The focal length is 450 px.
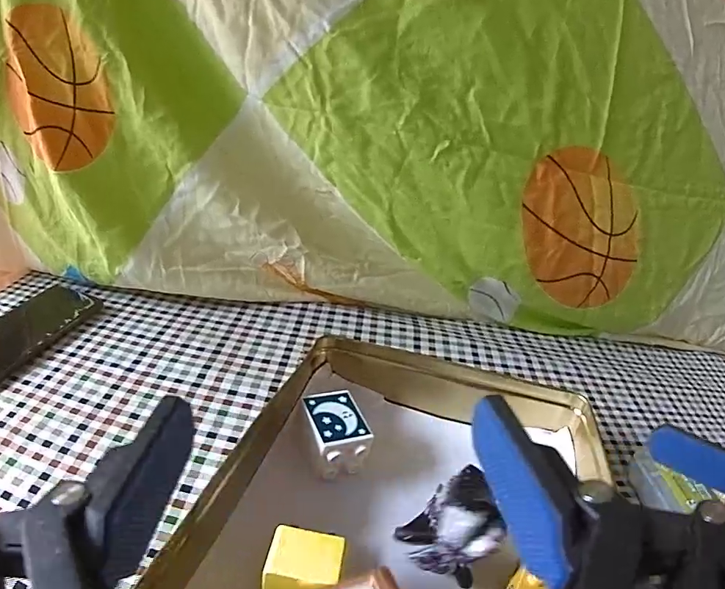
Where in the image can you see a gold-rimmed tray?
(227, 487)

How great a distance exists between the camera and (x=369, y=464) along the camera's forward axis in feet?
0.85

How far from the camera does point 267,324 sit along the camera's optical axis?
1.345 feet

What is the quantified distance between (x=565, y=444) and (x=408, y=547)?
138 millimetres

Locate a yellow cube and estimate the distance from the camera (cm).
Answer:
(303,563), 14.7 cm

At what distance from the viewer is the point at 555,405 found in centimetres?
28.8

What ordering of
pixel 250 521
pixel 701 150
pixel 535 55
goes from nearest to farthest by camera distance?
1. pixel 250 521
2. pixel 535 55
3. pixel 701 150

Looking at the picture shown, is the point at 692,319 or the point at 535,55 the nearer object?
the point at 535,55

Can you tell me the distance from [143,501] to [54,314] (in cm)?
34.9

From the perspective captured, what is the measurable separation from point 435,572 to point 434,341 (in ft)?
0.82

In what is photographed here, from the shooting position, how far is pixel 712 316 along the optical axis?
0.46m

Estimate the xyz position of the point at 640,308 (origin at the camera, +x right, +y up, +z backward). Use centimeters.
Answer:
(31.6, -1.7, -44.1)

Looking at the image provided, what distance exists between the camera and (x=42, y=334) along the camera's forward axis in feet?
1.01

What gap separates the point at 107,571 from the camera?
0.195 ft

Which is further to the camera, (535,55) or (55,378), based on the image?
(535,55)

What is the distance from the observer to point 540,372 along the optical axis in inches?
15.85

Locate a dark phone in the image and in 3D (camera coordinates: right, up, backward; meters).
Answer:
(23, 338), at (-0.280, -0.039, -0.296)

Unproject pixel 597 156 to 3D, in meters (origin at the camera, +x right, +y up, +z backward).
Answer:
(0.223, 0.127, -0.367)

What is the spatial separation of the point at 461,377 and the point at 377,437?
7.1 cm

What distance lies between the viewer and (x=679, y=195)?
38.6 centimetres
